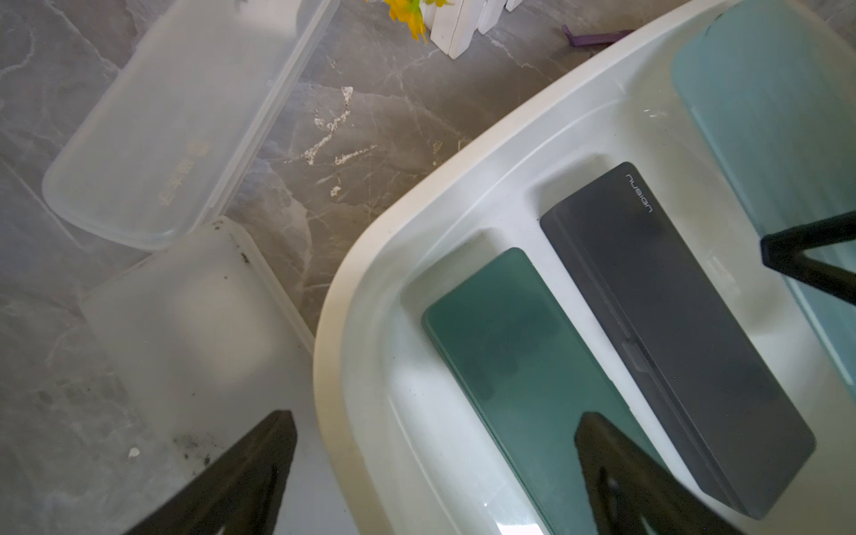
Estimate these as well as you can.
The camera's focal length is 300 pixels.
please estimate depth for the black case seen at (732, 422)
176 mm
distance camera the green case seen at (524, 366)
163 mm
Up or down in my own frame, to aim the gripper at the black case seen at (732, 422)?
down
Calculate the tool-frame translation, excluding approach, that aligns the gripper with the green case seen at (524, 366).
right 51 mm, down 34 mm
